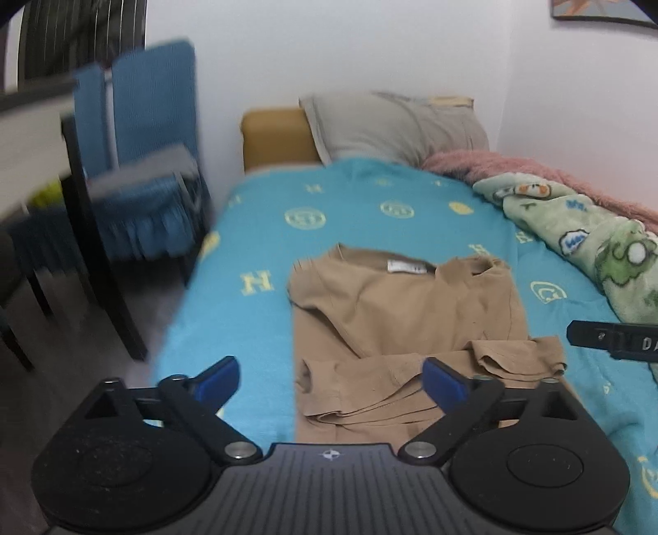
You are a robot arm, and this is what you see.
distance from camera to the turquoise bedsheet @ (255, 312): 36.7 cm
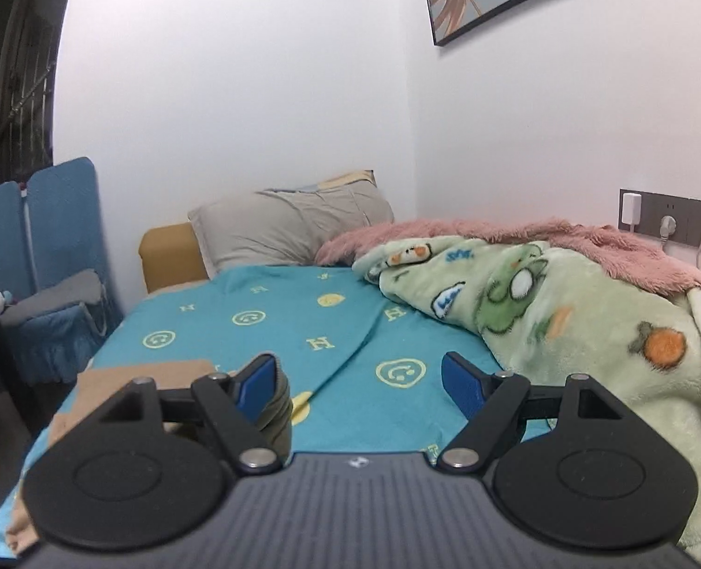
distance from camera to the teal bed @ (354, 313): 72.5 cm
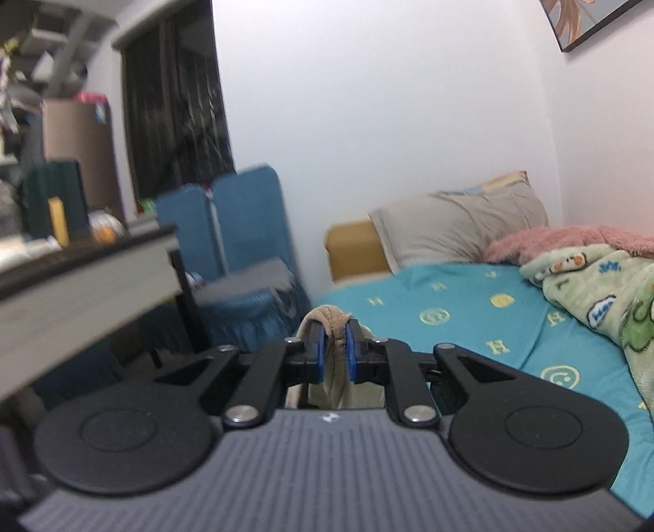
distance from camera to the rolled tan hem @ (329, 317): 12.9 cm
